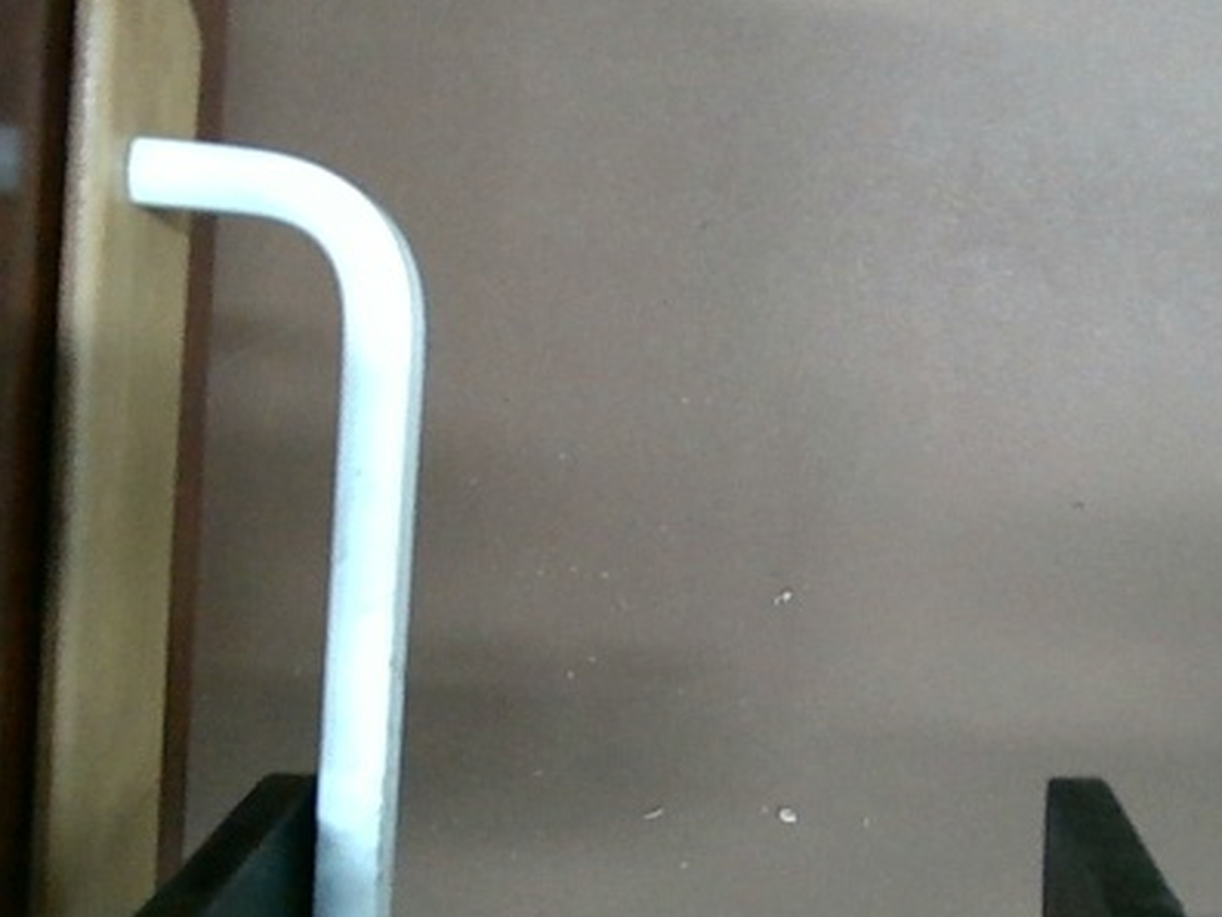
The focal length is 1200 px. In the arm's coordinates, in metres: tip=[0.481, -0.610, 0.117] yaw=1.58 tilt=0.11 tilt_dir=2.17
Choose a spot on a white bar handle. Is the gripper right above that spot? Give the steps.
White bar handle: at (171, 174)
Where the gripper would land: (675, 631)
Gap right in the picture ~ -0.056 m
Gap up in the picture ~ 0.089 m
Picture right, in the arm's axes = (cos(yaw), sin(yaw)) = (cos(1.58), sin(1.58)) = (-0.009, 1.000)
Picture up, in the arm's axes = (-sin(yaw), cos(yaw)) = (-1.000, -0.009)
Move = gap right * picture right + gap up * picture up = -0.056 * (-0.009, 1.000) + 0.089 * (-1.000, -0.009) = (-0.088, -0.057) m
Target = tip + move = (0.481, -0.610) + (-0.088, -0.057) = (0.393, -0.667) m
Length of the move = sqrt((-0.088)**2 + (-0.057)**2) = 0.105 m
Lined up (within 0.02 m)? 0.105 >= 0.02, so no
